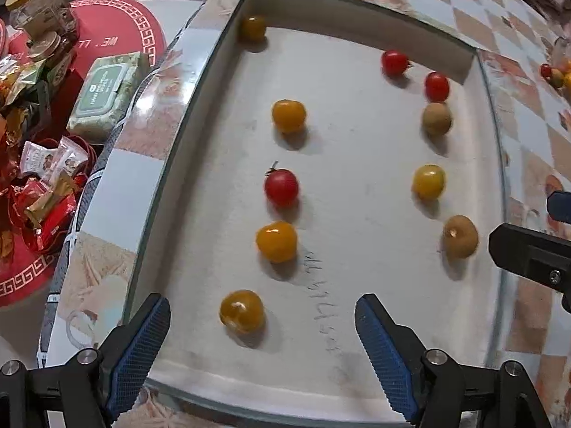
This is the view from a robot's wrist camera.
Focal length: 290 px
Sorting the image centre and the brown fruit at (460, 232) by x descending, which comes first, the object or the centre?
the object

If I nudge the yellow-orange tomato at (276, 239) closer to the brown fruit at (460, 232), which way does it travel in the photo, right or left?
right

